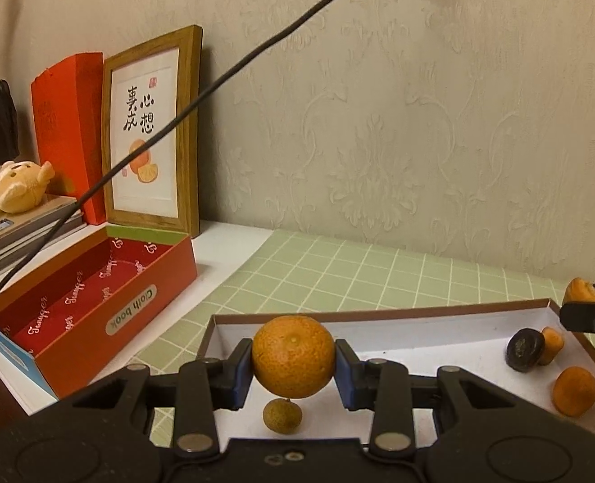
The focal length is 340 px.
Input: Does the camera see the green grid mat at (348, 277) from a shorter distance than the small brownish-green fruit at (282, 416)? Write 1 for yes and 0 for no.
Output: 0
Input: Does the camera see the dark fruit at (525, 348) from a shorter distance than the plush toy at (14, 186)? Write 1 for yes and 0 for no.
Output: 1
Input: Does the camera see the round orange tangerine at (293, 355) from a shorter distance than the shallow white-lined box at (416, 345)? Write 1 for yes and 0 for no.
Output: 1
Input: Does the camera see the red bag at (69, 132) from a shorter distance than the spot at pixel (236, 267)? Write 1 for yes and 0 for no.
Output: 0
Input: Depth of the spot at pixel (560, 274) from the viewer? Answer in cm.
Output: 38.4 cm
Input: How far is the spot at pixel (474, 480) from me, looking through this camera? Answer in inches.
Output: 1.6 in
